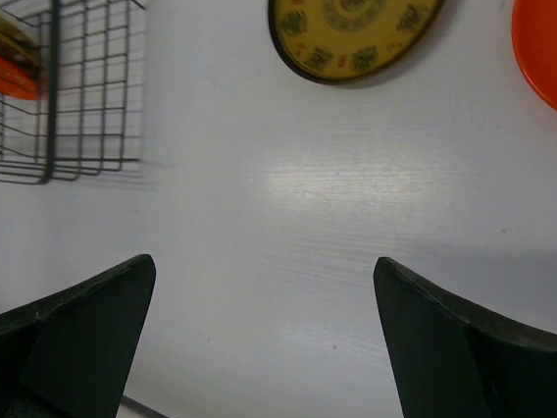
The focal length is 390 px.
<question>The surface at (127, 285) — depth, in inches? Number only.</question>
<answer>4.9</answer>
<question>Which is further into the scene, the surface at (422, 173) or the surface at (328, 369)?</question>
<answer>surface at (328, 369)</answer>
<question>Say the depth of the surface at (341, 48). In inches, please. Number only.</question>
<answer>12.4</answer>
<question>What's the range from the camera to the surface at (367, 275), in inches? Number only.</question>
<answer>12.3</answer>
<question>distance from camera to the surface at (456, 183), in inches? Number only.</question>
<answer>10.8</answer>
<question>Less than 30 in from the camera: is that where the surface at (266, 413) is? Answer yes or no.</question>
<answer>yes</answer>
